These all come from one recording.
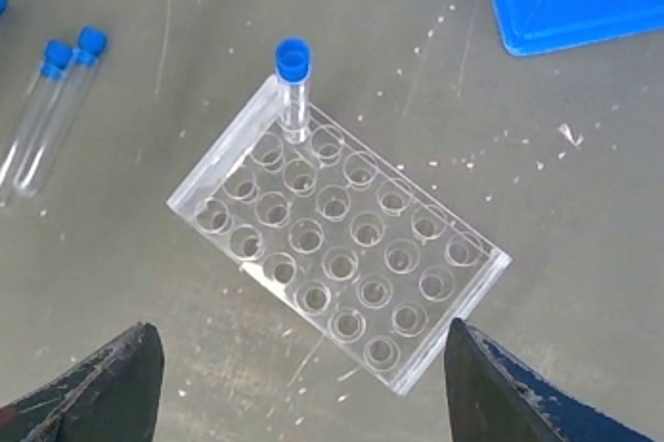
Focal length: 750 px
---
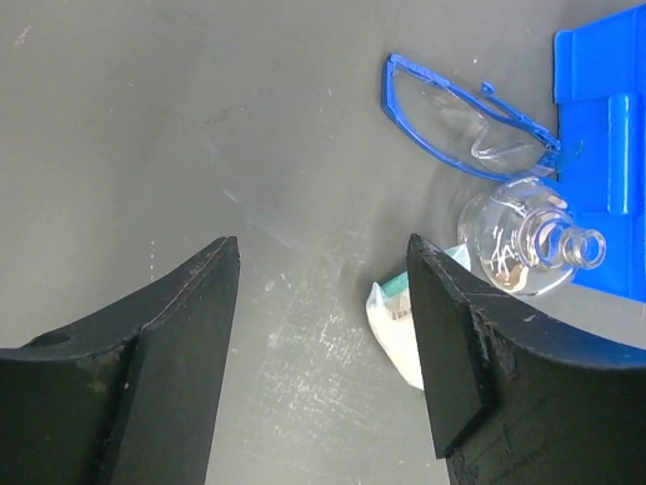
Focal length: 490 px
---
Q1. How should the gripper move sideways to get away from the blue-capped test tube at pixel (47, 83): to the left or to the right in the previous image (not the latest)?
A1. right

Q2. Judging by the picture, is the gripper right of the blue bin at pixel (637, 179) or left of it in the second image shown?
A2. left

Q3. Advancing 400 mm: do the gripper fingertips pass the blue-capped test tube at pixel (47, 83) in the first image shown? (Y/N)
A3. Y

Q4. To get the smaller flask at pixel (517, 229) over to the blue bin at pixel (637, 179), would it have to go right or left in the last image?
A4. right

